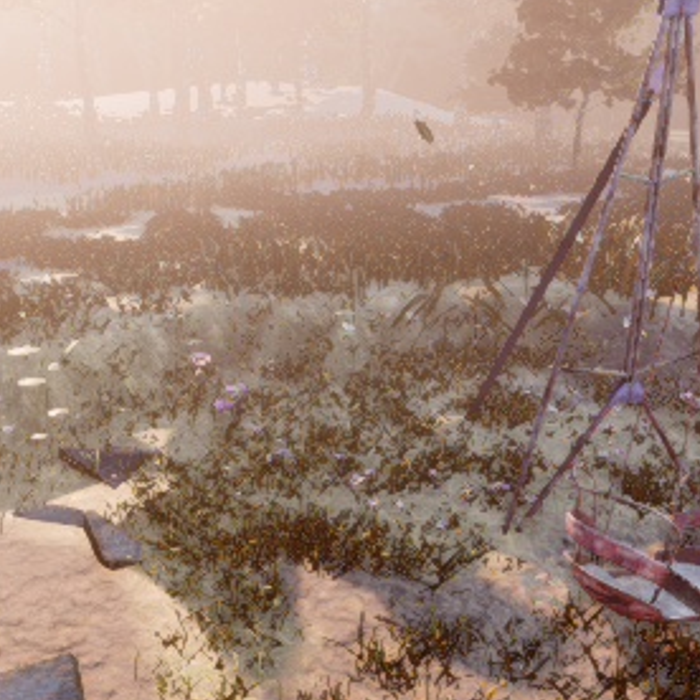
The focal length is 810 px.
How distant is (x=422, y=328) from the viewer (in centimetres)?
1675

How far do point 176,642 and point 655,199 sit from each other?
709 cm

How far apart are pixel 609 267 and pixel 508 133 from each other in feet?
180

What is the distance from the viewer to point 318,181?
41434 mm

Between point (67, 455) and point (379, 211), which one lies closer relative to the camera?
point (67, 455)

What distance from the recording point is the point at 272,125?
76694 millimetres

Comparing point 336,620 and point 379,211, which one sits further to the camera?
point 379,211

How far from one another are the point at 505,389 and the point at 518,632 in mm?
6888

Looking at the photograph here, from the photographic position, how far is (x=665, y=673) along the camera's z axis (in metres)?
8.21

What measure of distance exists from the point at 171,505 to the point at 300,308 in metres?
7.29

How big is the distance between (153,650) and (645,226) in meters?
7.06

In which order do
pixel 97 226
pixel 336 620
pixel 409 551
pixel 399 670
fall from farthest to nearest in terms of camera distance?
pixel 97 226 > pixel 409 551 > pixel 336 620 > pixel 399 670

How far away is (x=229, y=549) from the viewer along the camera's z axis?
9.45 meters

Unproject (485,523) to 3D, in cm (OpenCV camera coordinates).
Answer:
(159, 216, 1039)

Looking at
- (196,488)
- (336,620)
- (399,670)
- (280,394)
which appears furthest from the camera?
(280,394)

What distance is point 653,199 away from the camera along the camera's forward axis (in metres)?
9.71

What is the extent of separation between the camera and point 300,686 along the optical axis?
745 cm

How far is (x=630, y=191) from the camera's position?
1313 inches

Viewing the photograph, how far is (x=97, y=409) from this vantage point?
42.5 feet

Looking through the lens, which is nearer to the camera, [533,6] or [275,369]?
[275,369]

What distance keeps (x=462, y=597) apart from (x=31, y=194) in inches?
1439

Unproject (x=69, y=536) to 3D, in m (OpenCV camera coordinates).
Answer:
(-3.57, 2.36, 9.75)

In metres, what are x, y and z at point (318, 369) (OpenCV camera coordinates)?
(-0.73, 0.38, 15.81)
